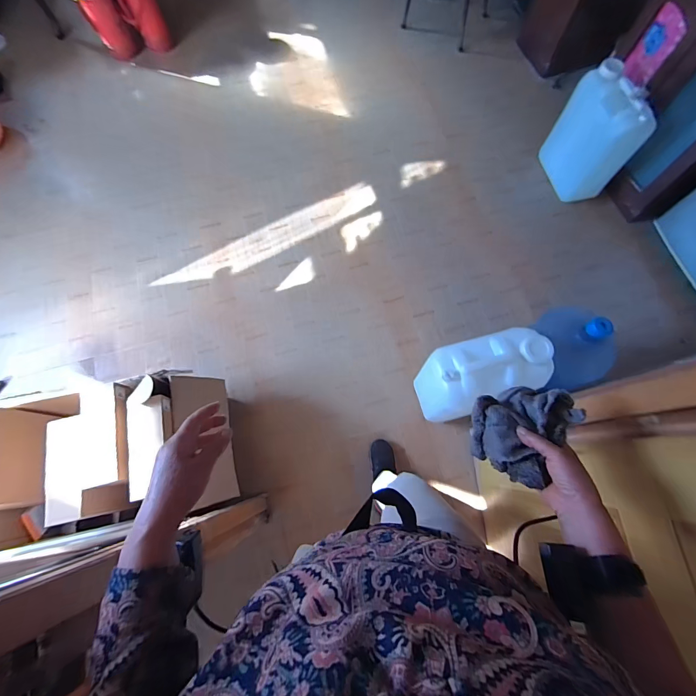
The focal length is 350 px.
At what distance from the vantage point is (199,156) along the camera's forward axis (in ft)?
5.820

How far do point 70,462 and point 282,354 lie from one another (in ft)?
2.384

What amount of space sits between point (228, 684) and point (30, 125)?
8.952 feet

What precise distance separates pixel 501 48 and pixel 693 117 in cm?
123.0

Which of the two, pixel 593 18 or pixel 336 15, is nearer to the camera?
pixel 593 18

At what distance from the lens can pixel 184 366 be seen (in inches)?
55.10

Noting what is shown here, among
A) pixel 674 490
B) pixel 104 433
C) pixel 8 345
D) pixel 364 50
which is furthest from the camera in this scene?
pixel 364 50

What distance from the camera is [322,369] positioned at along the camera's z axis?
1.435 metres

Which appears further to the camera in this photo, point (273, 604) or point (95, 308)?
point (95, 308)

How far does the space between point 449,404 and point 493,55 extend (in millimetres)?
2142

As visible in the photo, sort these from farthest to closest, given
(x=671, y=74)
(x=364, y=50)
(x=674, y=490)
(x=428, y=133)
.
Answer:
(x=364, y=50) → (x=428, y=133) → (x=671, y=74) → (x=674, y=490)

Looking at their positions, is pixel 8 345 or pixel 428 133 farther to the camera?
pixel 428 133

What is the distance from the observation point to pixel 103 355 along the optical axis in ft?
4.733

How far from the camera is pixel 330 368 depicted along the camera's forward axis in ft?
4.721

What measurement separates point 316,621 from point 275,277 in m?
1.423

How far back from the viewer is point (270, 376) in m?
1.420

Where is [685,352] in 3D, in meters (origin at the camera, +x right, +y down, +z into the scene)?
(1.392, 0.016, 1.402)

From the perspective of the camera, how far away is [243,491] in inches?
49.55

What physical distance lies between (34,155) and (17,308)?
90.5cm

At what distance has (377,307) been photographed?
4.940 feet

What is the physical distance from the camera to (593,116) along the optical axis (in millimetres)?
1354

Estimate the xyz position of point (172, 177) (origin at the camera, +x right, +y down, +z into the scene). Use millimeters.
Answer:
(-855, -834, 1729)

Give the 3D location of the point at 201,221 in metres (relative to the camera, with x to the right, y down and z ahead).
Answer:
(-0.675, -0.586, 1.640)
